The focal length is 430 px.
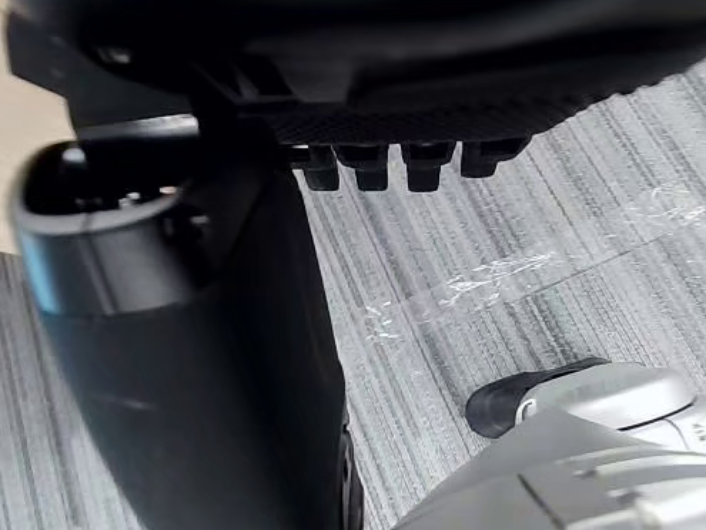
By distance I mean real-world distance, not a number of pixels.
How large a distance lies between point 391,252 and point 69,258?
0.574 m

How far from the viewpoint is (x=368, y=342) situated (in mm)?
603

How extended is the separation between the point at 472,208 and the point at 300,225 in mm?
551

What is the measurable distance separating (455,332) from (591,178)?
0.885 feet

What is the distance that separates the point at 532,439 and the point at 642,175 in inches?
21.04

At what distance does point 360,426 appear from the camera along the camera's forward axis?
59.1 cm

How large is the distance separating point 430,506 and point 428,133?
8.5cm

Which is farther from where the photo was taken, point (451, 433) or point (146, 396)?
point (451, 433)

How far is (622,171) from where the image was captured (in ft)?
1.768

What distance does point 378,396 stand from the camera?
58.8 centimetres

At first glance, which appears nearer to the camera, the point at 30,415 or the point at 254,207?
the point at 254,207

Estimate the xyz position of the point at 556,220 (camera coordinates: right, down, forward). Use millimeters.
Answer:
(269, -59, 554)

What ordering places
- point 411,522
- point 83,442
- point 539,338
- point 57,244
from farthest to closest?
point 83,442 → point 539,338 → point 411,522 → point 57,244

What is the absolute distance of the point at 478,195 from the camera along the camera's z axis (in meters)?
0.589

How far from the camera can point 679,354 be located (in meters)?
0.496

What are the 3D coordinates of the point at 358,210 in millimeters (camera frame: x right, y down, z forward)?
(10, -82, 635)

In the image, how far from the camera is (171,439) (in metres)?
0.054

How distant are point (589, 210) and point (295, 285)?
0.578 meters

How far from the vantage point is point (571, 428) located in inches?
5.41

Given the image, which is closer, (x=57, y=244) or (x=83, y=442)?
(x=57, y=244)

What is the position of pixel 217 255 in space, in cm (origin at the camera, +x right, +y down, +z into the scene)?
(-1.5, -0.1, 5.0)

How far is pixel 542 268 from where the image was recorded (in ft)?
1.808

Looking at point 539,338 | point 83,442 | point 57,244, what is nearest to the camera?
point 57,244
